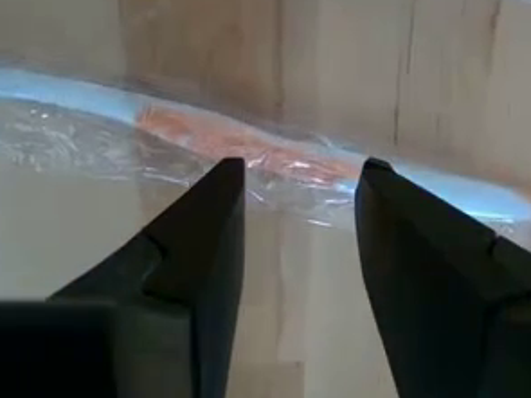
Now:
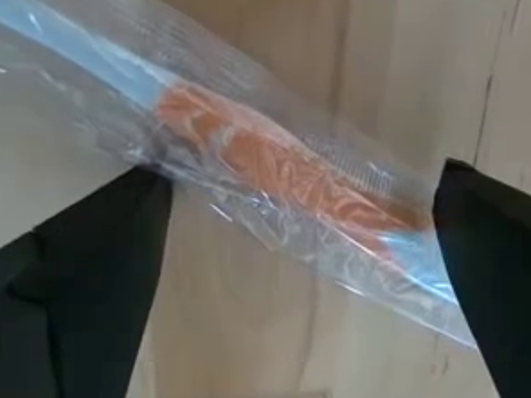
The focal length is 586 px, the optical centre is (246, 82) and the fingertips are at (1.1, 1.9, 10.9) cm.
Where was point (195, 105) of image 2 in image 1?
[169, 123]
